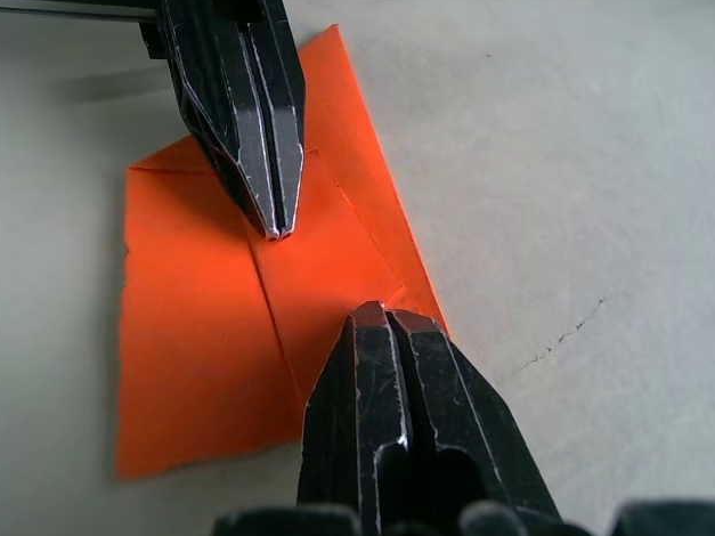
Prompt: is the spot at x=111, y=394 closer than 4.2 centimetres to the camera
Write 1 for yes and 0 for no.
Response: 0

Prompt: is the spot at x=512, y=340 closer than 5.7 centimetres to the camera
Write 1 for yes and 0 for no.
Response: 0

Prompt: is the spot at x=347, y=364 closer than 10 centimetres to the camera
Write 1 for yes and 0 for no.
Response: 1

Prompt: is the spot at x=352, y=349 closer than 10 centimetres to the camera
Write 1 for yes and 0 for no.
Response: 1

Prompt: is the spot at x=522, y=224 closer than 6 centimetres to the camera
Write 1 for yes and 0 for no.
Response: 0

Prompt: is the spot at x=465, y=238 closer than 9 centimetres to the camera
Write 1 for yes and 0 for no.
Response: 0

